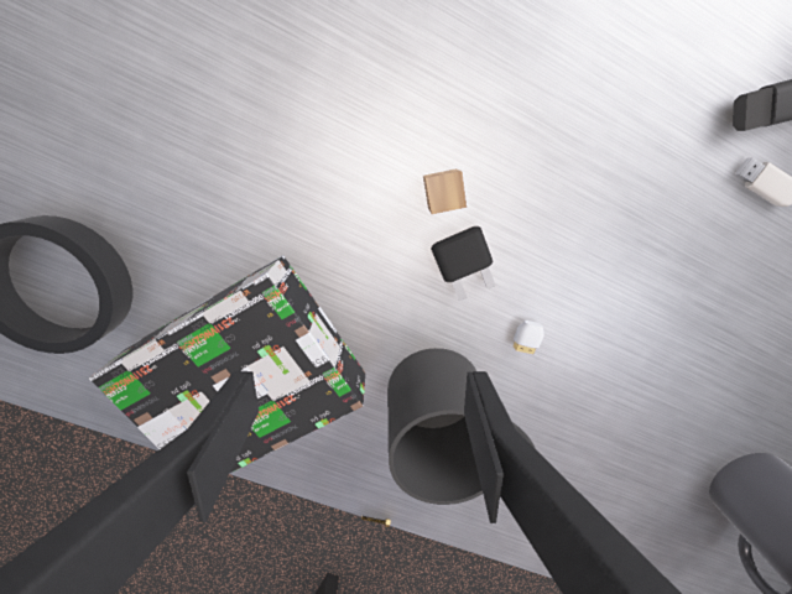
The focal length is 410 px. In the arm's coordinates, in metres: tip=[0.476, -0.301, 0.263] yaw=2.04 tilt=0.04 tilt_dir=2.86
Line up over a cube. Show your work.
Cube: at (444, 191)
Where the gripper would land: (374, 242)
Offset right in the picture ≈ 0.045 m
Offset up in the picture ≈ 0.039 m
Picture right, in the arm's axes = (cos(yaw), sin(yaw)) = (cos(2.04), sin(2.04)) = (-0.452, 0.892)
Picture up, in the arm's axes = (-sin(yaw), cos(yaw)) = (-0.892, -0.452)
Move = offset right × picture right + offset up × picture up = 0.045 × (-0.452, 0.892) + 0.039 × (-0.892, -0.452) = (-0.055, 0.023) m
New position = tip + move = (0.476, -0.301) + (-0.055, 0.023) = (0.421, -0.278) m
Length of the move = √((-0.055)² + 0.023²) = 0.060 m
Lined up before the move (within 0.02 m)? 0.060 ≥ 0.02, so no
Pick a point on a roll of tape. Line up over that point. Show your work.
Roll of tape: at (95, 261)
Where the gripper would land: (374, 242)
Offset right in the picture ≈ -0.181 m
Offset up in the picture ≈ -0.006 m
Picture right, in the arm's axes = (cos(yaw), sin(yaw)) = (cos(2.04), sin(2.04)) = (-0.452, 0.892)
Picture up, in the arm's axes = (-sin(yaw), cos(yaw)) = (-0.892, -0.452)
Move = offset right × picture right + offset up × picture up = -0.181 × (-0.452, 0.892) + (-0.006) × (-0.892, -0.452) = (0.087, -0.159) m
New position = tip + move = (0.476, -0.301) + (0.087, -0.159) = (0.563, -0.460) m
Length of the move = √(0.087² + (-0.159)²) = 0.181 m
Lined up before the move (within 0.02 m)? 0.181 ≥ 0.02, so no
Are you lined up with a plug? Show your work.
Plug: at (529, 337)
Where the gripper would land: (374, 242)
Offset right in the picture ≈ 0.115 m
Offset up in the picture ≈ -0.070 m
Picture right, in the arm's axes = (cos(yaw), sin(yaw)) = (cos(2.04), sin(2.04)) = (-0.452, 0.892)
Picture up, in the arm's axes = (-sin(yaw), cos(yaw)) = (-0.892, -0.452)
Move = offset right × picture right + offset up × picture up = 0.115 × (-0.452, 0.892) + (-0.070) × (-0.892, -0.452) = (0.010, 0.134) m
New position = tip + move = (0.476, -0.301) + (0.010, 0.134) = (0.486, -0.167) m
Length of the move = √(0.010² + 0.134²) = 0.134 m
Lined up (within 0.02 m)? 0.134 ≥ 0.02, so no
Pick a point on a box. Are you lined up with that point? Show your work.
Box: at (248, 338)
Where the gripper would land: (374, 242)
Offset right in the picture ≈ -0.082 m
Offset up in the picture ≈ -0.051 m
Picture right, in the arm's axes = (cos(yaw), sin(yaw)) = (cos(2.04), sin(2.04)) = (-0.452, 0.892)
Picture up, in the arm's axes = (-sin(yaw), cos(yaw)) = (-0.892, -0.452)
Move = offset right × picture right + offset up × picture up = -0.082 × (-0.452, 0.892) + (-0.051) × (-0.892, -0.452) = (0.083, -0.050) m
New position = tip + move = (0.476, -0.301) + (0.083, -0.050) = (0.559, -0.351) m
Length of the move = √(0.083² + (-0.050)²) = 0.097 m
Lined up (within 0.02 m)? 0.097 ≥ 0.02, so no
